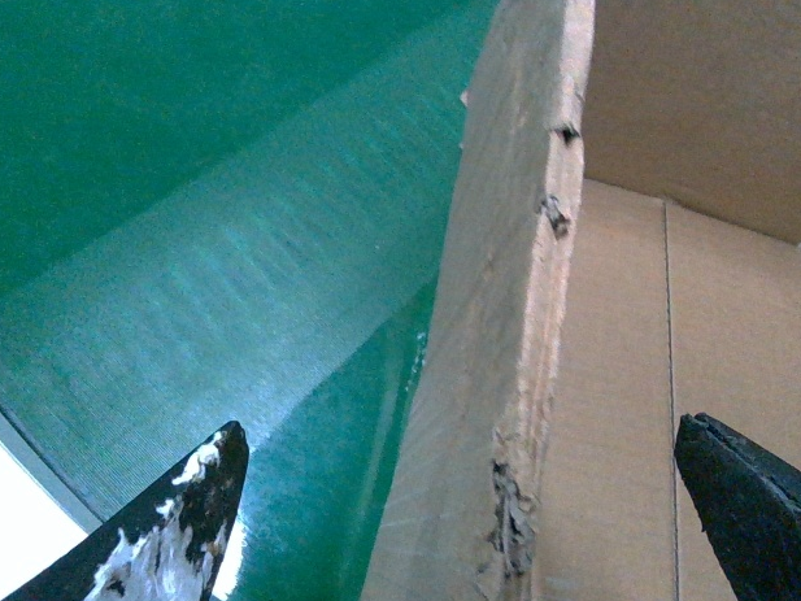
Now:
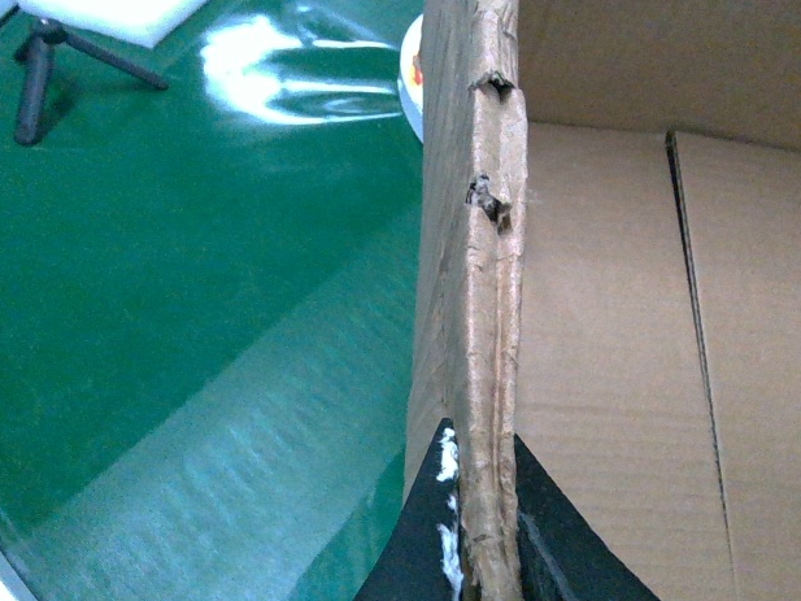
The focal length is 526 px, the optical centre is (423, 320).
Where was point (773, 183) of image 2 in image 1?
out of view
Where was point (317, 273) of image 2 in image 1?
[344, 66]
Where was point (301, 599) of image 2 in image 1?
[296, 428]
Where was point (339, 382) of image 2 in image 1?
[361, 195]
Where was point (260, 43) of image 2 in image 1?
out of view
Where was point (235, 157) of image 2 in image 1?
out of view
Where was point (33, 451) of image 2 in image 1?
out of view
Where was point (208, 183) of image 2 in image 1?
out of view
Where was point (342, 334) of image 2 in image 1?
[368, 141]
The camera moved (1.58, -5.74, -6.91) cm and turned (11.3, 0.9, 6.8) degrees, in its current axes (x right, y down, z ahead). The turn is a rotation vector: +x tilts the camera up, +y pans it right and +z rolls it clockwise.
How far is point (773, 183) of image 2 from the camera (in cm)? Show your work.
In image 1: out of view, so can't triangulate
Estimated depth: about 32.8 cm
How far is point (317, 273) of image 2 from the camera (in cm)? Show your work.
In image 1: (344, 66)
Lens distortion: small
Without the rotation = (344, 66) rotated by (-11.3, -0.9, -6.8) degrees = (320, 194)
Disparity in y = 194 - 273 = -79 px
Pixels from centre = 194 - 320 = -126 px
Depth = (focal length * move down - pixels from centre * move ahead) / disparity = (526 * (-5.74) - (-126) * (-6.91)) / (-79) = (-3019.24 - 870.66) / (-79) = -3889.9 / (-79) = 49.2 cm
